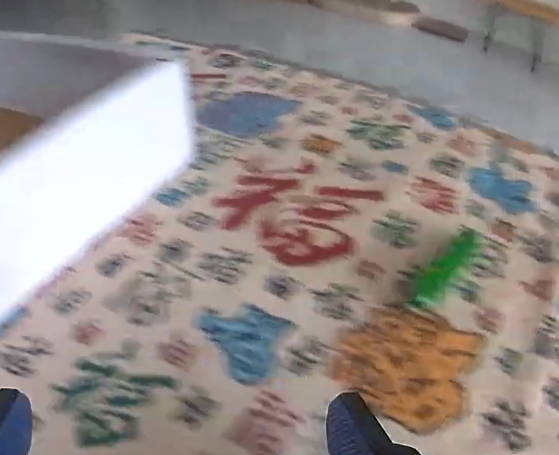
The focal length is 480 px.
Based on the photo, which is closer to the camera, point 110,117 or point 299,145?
point 110,117

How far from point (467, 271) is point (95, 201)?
10.78 inches

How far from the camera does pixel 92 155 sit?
0.31 m

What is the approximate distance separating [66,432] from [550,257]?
1.218 ft

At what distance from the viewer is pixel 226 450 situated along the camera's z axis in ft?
0.75

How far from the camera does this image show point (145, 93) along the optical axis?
0.33 meters

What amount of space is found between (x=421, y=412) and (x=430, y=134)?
0.31 meters

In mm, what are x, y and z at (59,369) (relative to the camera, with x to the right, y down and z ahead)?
(-129, 84, 254)

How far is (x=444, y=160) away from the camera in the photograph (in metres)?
0.44

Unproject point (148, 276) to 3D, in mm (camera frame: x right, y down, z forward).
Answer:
(-88, 33, 315)

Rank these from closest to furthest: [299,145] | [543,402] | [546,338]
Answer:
[543,402]
[546,338]
[299,145]

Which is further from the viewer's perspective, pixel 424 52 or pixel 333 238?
pixel 424 52

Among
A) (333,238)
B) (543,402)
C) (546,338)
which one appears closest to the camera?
(543,402)

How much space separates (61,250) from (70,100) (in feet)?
0.64

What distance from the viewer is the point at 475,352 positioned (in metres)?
0.28

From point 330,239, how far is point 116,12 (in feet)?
8.78

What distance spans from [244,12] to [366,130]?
7.202ft

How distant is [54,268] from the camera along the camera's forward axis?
30.8 centimetres

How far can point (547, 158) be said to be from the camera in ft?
1.51

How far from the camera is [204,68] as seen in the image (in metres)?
0.57

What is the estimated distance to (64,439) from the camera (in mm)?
221

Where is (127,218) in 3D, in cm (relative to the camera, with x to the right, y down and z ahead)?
(-11.6, -0.8, 35.7)

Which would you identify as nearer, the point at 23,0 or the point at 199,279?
the point at 199,279
